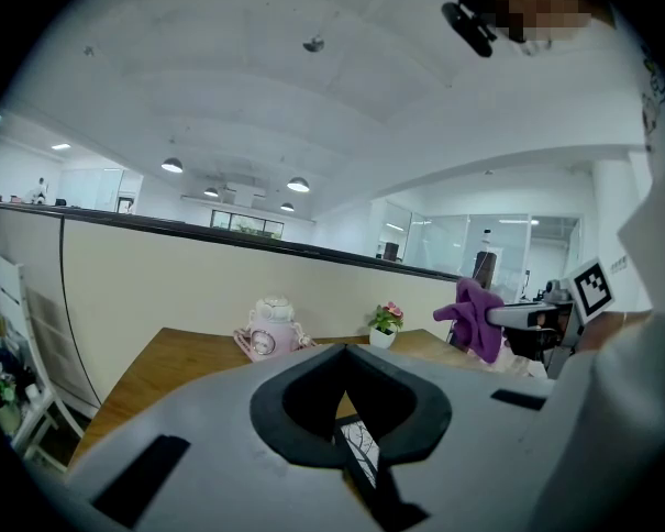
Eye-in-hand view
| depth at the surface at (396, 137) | 2.32 metres. |
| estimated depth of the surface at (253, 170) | 4.43 metres. |
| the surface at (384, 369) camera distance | 0.07 metres. |
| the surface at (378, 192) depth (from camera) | 2.81 metres. |
